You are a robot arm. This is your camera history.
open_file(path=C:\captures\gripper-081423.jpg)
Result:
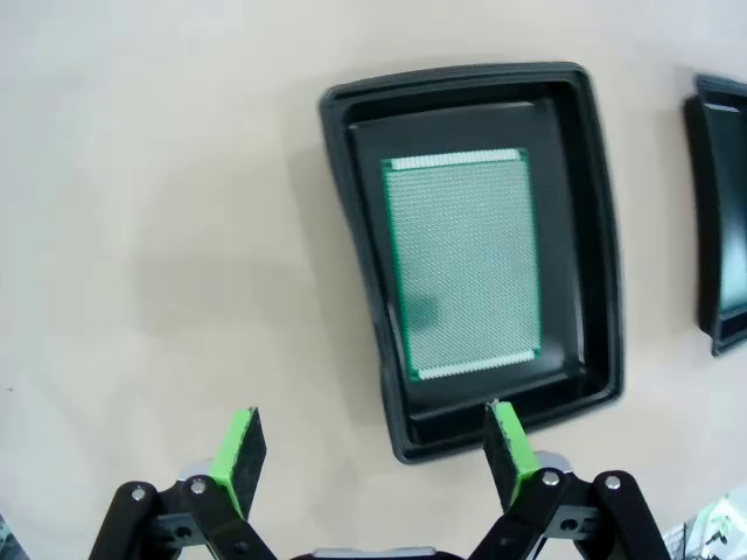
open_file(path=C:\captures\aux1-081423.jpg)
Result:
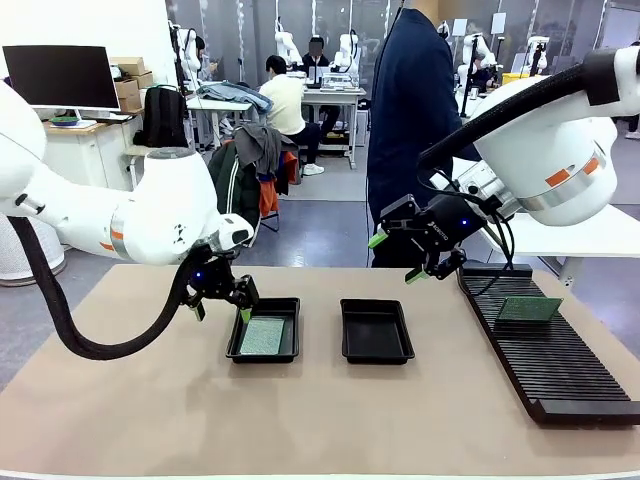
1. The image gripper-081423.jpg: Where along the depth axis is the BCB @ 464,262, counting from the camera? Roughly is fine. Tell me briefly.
The range from the camera to the BCB @ 464,262 is 222 millimeters.
